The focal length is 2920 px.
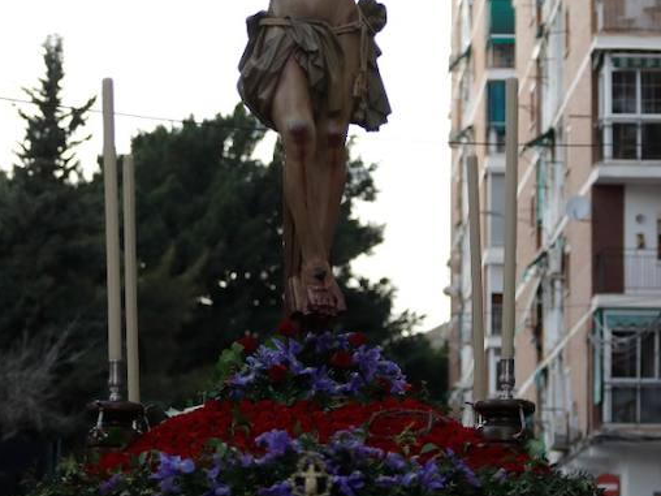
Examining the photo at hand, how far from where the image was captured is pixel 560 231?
65811 millimetres

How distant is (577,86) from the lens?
2424 inches

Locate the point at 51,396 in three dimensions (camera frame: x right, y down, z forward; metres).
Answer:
(-5.85, 3.11, 61.55)

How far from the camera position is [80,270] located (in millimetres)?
67152

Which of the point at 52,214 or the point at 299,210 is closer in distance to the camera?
the point at 299,210

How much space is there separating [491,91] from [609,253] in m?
18.0

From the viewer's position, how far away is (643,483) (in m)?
60.7

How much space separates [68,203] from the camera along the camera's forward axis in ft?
222

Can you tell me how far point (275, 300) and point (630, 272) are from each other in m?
14.1

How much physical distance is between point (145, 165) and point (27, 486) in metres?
58.4

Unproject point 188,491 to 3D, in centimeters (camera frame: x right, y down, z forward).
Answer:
(-52, 88, 1065)

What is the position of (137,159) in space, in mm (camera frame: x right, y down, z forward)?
(-4563, -2088, 69034)

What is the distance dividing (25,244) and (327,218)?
54317 millimetres

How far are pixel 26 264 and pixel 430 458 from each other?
55975 mm

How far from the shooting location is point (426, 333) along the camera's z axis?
243 feet

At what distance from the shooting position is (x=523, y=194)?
77713 mm

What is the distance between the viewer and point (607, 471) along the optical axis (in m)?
62.2

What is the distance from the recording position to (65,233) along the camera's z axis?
6711 centimetres

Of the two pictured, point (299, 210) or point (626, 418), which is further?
point (626, 418)

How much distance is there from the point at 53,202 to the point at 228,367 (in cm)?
5555

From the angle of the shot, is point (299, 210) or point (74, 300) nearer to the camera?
point (299, 210)
